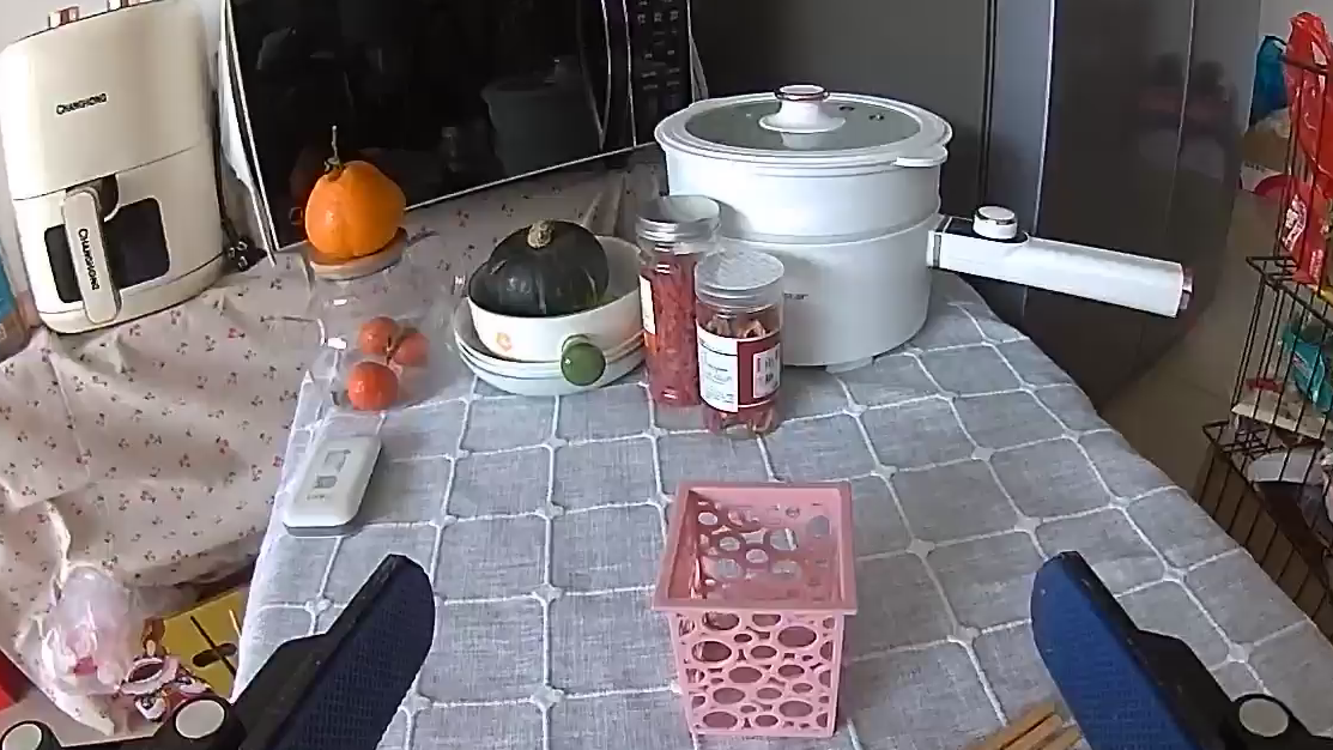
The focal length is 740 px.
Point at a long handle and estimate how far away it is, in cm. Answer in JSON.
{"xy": [1158, 286], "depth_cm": 47.9}
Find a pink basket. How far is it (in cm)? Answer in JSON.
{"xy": [759, 562], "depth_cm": 33.9}
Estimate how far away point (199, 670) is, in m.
0.579
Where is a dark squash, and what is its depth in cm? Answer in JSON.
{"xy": [546, 271], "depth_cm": 53.9}
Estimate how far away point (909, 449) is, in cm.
48.9
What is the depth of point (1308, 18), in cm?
40.6
